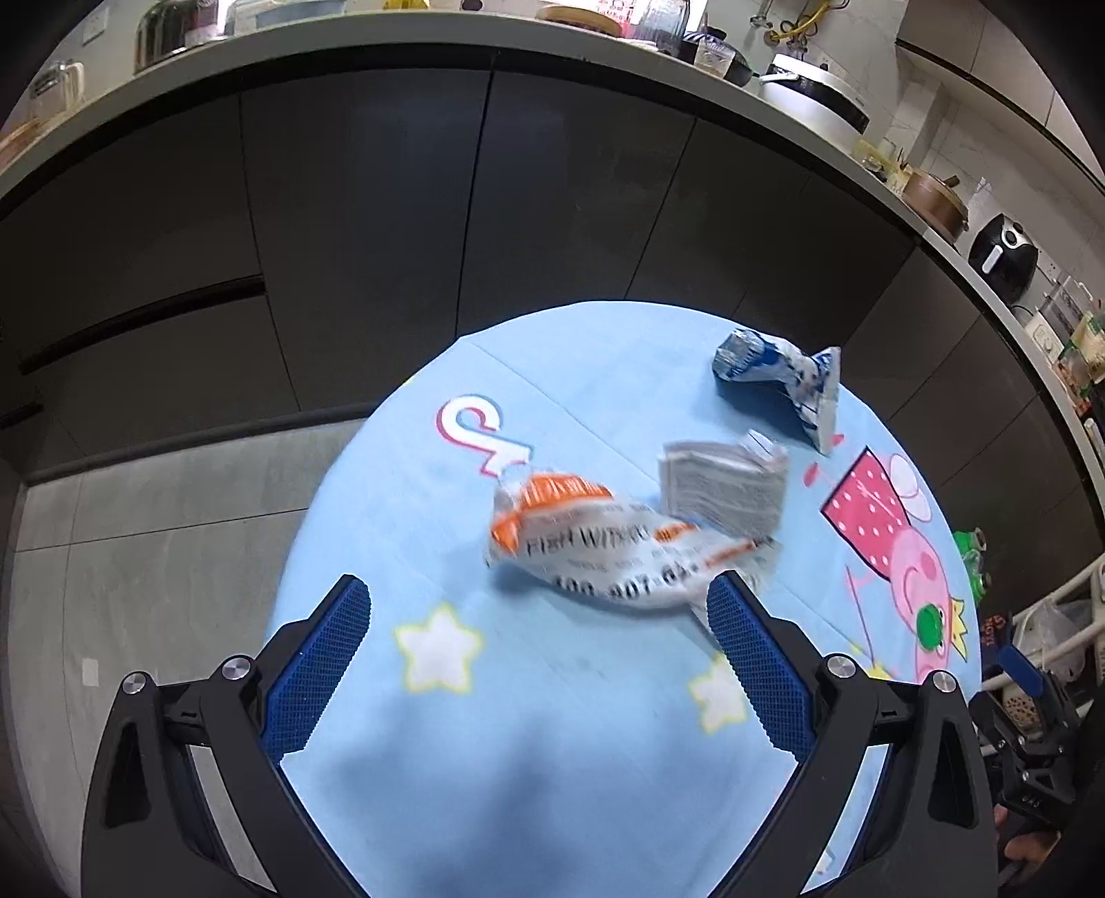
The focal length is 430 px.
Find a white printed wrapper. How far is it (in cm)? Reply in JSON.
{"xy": [592, 543], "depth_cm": 17.2}
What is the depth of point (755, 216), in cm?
68.3
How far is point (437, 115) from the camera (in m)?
0.408
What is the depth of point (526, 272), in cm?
69.2
